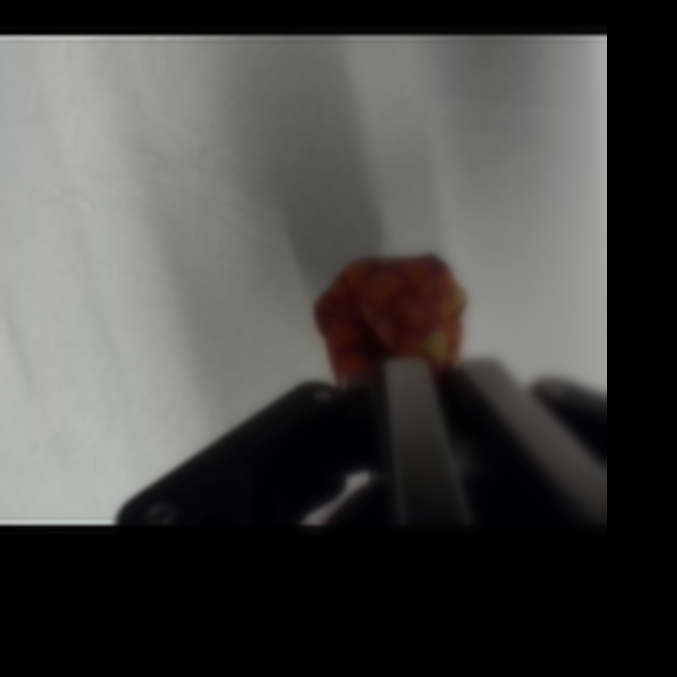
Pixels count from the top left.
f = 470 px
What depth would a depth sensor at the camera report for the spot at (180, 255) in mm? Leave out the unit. 252
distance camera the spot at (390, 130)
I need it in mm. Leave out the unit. 242
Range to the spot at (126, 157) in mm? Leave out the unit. 241
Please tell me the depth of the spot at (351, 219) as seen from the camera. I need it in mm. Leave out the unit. 251
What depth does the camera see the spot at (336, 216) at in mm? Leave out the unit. 250
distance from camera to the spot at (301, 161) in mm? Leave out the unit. 244
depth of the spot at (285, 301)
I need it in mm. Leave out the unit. 258
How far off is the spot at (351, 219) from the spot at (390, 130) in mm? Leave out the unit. 51
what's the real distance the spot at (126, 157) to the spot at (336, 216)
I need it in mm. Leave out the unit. 113
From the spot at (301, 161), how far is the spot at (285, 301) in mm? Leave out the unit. 75
